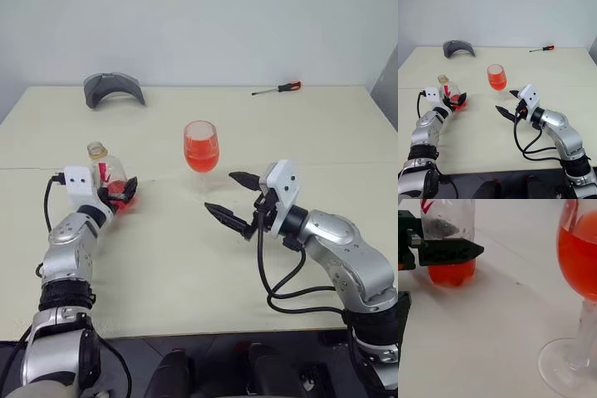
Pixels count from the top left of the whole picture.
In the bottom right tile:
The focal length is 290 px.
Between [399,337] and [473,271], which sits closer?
[399,337]

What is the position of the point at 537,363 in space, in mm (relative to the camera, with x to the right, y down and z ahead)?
(36, 59, 277)

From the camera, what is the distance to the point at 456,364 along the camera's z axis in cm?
27.3

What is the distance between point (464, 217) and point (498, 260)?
0.362 feet

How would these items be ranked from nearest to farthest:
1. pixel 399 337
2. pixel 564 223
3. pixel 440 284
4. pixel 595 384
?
pixel 399 337 < pixel 564 223 < pixel 595 384 < pixel 440 284

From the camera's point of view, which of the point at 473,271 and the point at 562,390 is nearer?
the point at 562,390

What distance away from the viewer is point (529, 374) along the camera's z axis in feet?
0.880

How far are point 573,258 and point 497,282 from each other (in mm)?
191

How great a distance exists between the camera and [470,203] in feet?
1.046

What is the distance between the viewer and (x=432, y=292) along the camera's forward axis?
0.350 meters

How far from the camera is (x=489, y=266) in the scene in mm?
403

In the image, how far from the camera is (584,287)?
19.6 centimetres

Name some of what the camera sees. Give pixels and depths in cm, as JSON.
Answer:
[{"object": "little red drink", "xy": [450, 273], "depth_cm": 35.2}]

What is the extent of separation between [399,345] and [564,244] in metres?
0.135

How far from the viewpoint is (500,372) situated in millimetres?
268

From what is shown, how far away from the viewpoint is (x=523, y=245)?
1.490 feet

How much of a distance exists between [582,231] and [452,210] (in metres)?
0.171

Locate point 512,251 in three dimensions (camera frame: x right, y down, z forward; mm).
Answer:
(22, -72, 438)
